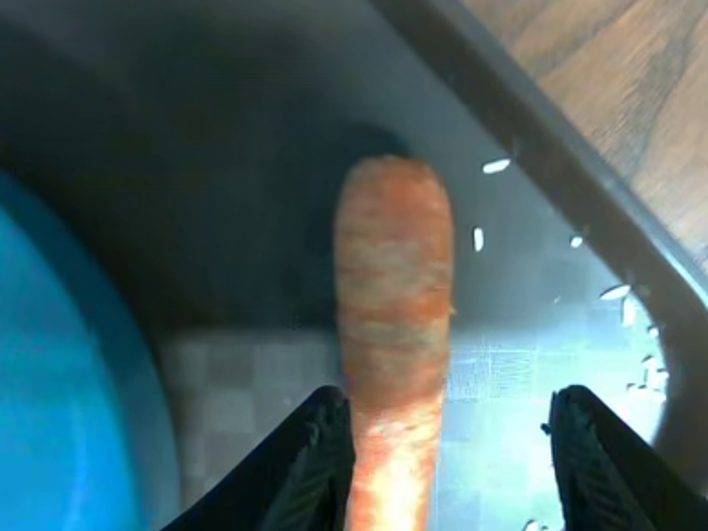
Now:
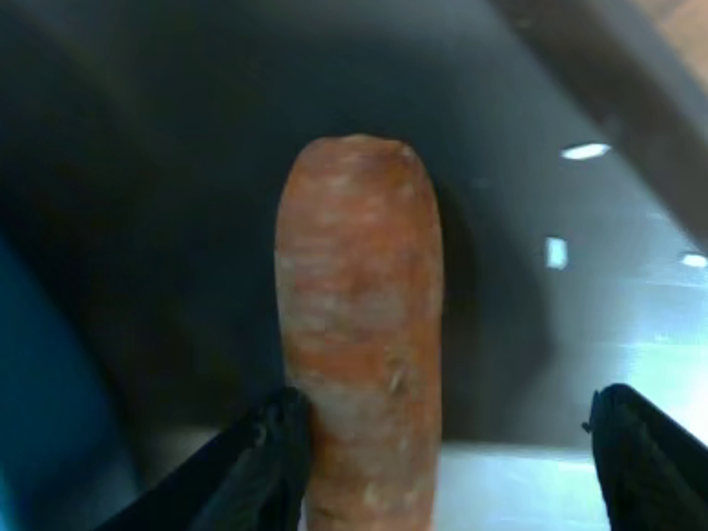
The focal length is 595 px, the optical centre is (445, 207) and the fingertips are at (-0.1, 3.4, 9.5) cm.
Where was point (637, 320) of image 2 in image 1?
[540, 288]
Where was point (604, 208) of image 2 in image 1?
[513, 207]
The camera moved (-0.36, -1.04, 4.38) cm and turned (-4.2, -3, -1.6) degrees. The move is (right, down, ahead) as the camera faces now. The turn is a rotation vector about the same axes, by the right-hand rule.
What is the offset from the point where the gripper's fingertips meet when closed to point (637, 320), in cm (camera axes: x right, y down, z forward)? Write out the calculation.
Match in image 1: (540, 288)
Lens distortion: small
Corrected for the turn = (540, 288) rotated by (4.2, 3, 1.6) degrees = (570, 248)
Disparity in y = 248 - 320 = -72 px
Pixels from centre = 248 - 207 = 41 px
Depth = (focal length * move down - pixels from centre * move ahead) / disparity = (595 * (-1.04) - 41 * 4.38) / (-72) = (-618.8 - 179.58) / (-72) = -798.38 / (-72) = 11.1 cm
Right of the camera = (x - centre x) * depth / focal length = (637 - 445) * 11.1 / 595 = 3.6 cm
Down from the camera = (y - centre y) * depth / focal length = (320 - 207) * 11.1 / 595 = 2.1 cm
Offset = (right, down, depth) - fingertips = (3.6, 2.1, 11.1) - (-0.1, 3.4, 9.5) = (3.7, -1.3, 1.6) cm
Between the fingers? no
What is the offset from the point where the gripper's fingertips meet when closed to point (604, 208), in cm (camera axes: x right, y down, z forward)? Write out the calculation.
Match in image 1: (513, 207)
Lens distortion: small
Corrected for the turn = (513, 207) rotated by (4.2, 3, 1.6) degrees = (546, 165)
Disparity in x = 546 - 604 = -58 px
Pixels from centre = 546 - 445 = 101 px
Depth = (focal length * move right - pixels from centre * move ahead) / disparity = (595 * (-0.36) - 101 * 4.38) / (-58) = (-214.2 - 442.38) / (-58) = -656.58 / (-58) = 11.3 cm
Right of the camera = (x - centre x) * depth / focal length = (604 - 445) * 11.3 / 595 = 3.0 cm
Down from the camera = (y - centre y) * depth / focal length = (208 - 207) * 11.3 / 595 = 0.0 cm
Offset = (right, down, depth) - fingertips = (3.0, 0.0, 11.3) - (-0.1, 3.4, 9.5) = (3.1, -3.4, 1.8) cm
Between the fingers? no
